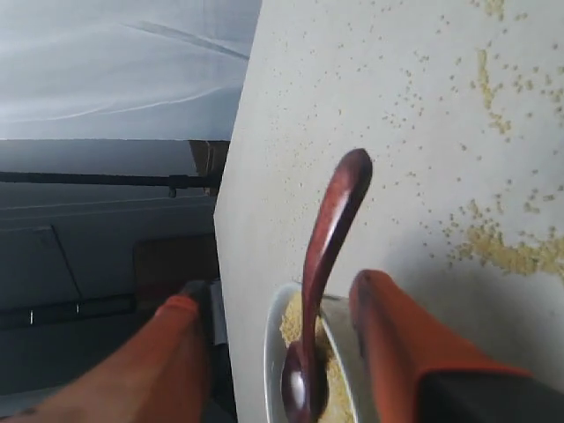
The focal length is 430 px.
The real-world distance between pixel (545, 168) and pixel (177, 227) is approximately 155.3 cm.
In terms of distance to the camera, between pixel (288, 128) and pixel (484, 300) the larger belongs to pixel (288, 128).
The range offset of pixel (177, 227) beyond pixel (167, 40) is 101.2 cm.
Of pixel (545, 168) and pixel (240, 133), the one farther from the camera is pixel (240, 133).
The depth at pixel (422, 27) is 19.2 cm.
